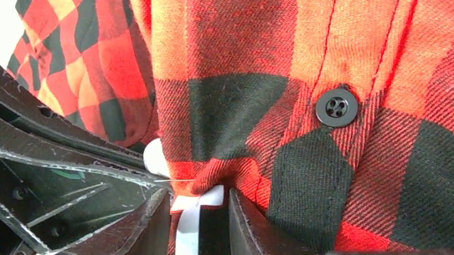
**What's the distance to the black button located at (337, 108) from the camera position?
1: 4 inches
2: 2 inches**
1

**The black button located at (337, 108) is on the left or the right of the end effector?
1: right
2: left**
1

